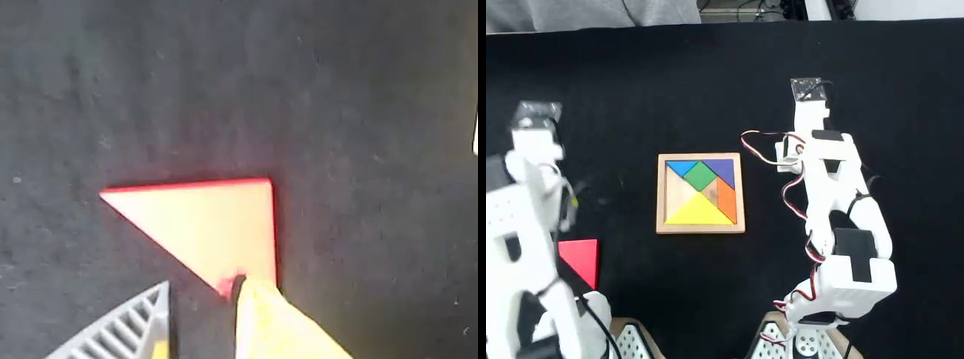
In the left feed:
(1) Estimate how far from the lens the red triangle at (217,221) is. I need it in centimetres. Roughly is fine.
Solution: 23 cm
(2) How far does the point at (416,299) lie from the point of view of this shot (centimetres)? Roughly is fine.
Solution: 24 cm
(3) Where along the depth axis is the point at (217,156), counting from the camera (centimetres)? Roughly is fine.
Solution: 22 cm
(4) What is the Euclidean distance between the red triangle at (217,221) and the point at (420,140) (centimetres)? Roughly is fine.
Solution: 9 cm
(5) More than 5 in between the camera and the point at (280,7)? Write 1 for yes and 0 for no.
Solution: 1
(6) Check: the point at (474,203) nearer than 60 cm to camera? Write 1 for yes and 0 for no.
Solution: 1
